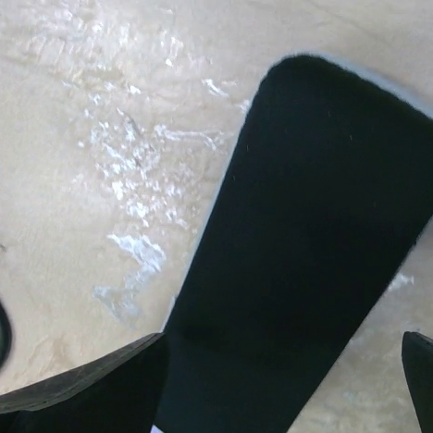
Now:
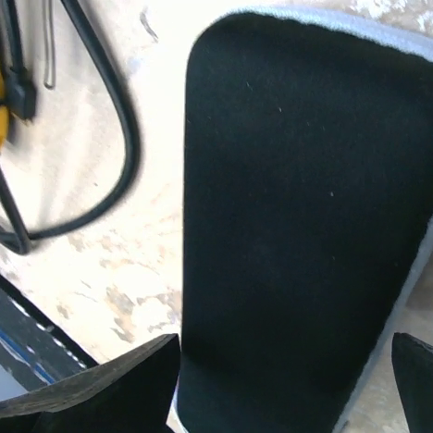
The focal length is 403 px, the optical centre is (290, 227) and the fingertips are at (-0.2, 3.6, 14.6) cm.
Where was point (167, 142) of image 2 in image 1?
[30, 315]
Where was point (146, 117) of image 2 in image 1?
[8, 302]
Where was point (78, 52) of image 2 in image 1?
out of view
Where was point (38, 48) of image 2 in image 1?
out of view
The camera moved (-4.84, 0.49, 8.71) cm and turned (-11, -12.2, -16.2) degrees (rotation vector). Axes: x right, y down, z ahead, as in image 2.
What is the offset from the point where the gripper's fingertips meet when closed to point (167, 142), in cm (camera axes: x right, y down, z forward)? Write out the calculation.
Match in image 1: (30, 315)
Lens distortion: small
Corrected for the turn = (30, 315) rotated by (11, 12.2, 16.2) degrees = (137, 176)
Parallax in y = 176 - 142 = 34 px
Pixels from centre = 176 - 227 = -51 px
Depth = (focal length × move down - pixels from centre × move ahead) / parallax = (403 × 0.49 - (-51) × 8.71) / 34 = (197.47 - (-444.21)) / 34 = 641.68 / 34 = 18.9 cm
Right of the camera = (x - centre x) × depth / focal length = (167 - 290) × 18.9 / 403 = -5.8 cm
Down from the camera = (y - centre y) × depth / focal length = (142 - 227) × 18.9 / 403 = -4.0 cm
From the fingertips = (right, down, depth) - fingertips = (-5.8, -4.0, 18.9) - (-0.2, 3.6, 14.6) = (-5.6, -7.6, 4.3) cm
If I closed now, would that point be between the fingertips? no
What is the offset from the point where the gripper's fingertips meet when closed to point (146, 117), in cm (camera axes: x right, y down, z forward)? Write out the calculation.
Match in image 1: (8, 302)
Lens distortion: small
Corrected for the turn = (8, 302) rotated by (11, 12.2, 16.2) degrees = (122, 160)
Parallax in y = 160 - 117 = 43 px
Pixels from centre = 160 - 227 = -67 px
Depth = (focal length × move down - pixels from centre × move ahead) / parallax = (403 × 0.49 - (-67) × 8.71) / 43 = (197.47 - (-583.57)) / 43 = 781.04 / 43 = 18.2 cm
Right of the camera = (x - centre x) × depth / focal length = (146 - 290) × 18.2 / 403 = -6.5 cm
Down from the camera = (y - centre y) × depth / focal length = (117 - 227) × 18.2 / 403 = -5.0 cm
From the fingertips = (right, down, depth) - fingertips = (-6.5, -5.0, 18.2) - (-0.2, 3.6, 14.6) = (-6.3, -8.6, 3.6) cm
If I closed now, would that point be between the fingertips? no
